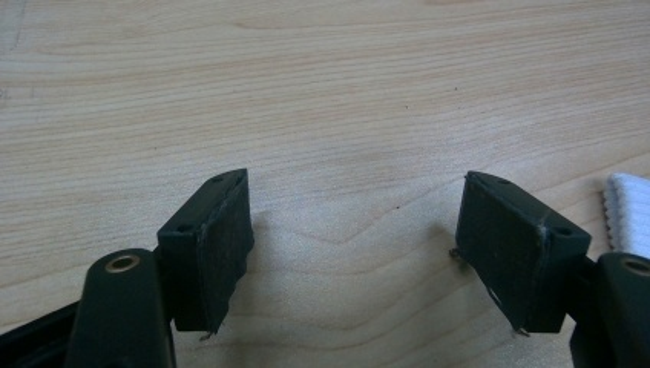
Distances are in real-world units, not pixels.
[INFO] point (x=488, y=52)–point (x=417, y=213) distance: 0.086 m
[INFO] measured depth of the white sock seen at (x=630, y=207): 0.104 m
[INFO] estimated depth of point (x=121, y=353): 0.045 m
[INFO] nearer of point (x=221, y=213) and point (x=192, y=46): point (x=221, y=213)
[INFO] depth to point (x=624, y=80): 0.137 m
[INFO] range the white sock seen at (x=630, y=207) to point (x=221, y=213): 0.123 m
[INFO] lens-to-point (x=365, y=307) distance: 0.095 m
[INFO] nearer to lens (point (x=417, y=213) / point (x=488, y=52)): point (x=417, y=213)
